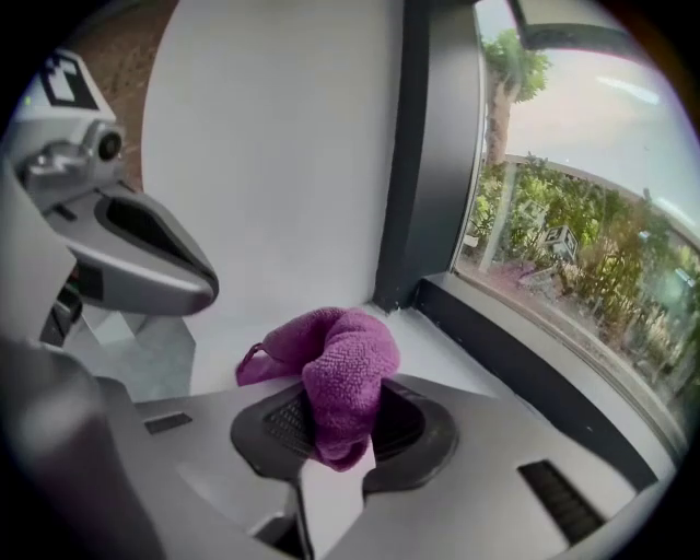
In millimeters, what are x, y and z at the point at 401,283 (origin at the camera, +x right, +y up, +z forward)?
(67, 1, 205)

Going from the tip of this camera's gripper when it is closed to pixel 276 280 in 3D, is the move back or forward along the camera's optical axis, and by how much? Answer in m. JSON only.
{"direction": "forward", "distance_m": 0.067}

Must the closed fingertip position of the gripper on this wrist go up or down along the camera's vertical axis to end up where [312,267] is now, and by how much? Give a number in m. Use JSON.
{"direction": "up", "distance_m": 0.073}

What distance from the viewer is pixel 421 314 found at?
22.7 centimetres

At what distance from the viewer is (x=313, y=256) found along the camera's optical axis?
0.18 metres

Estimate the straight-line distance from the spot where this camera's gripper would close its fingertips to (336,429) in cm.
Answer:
4.8

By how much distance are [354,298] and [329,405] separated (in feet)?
0.59

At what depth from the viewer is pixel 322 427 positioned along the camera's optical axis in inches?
2.47

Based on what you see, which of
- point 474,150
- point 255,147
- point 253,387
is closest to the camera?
point 253,387

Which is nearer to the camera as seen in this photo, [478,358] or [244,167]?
[244,167]

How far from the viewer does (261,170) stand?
11.9 cm

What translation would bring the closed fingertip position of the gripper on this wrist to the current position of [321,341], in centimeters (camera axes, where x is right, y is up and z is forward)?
(-1.2, 1.6, -0.3)

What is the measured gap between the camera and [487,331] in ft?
0.48

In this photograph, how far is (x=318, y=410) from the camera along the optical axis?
0.204 feet

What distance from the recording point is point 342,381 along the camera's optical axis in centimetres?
6.1

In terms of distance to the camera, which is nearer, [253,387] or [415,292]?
[253,387]

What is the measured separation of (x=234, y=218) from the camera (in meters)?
0.13

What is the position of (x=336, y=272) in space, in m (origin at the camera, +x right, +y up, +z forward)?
(-0.017, 0.014, 0.204)

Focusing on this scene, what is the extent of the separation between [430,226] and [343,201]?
10.6cm

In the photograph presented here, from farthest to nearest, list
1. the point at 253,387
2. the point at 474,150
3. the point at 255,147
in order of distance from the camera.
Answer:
the point at 474,150 > the point at 255,147 > the point at 253,387

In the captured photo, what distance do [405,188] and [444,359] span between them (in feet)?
0.64

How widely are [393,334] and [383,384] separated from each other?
138mm

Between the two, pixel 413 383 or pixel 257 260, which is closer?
pixel 413 383

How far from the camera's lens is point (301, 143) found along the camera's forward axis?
12.1 cm

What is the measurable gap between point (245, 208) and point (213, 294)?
0.09m

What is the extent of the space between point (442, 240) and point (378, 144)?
144 millimetres

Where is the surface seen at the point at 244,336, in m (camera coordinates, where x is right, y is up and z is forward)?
(-0.128, -0.063, 0.177)
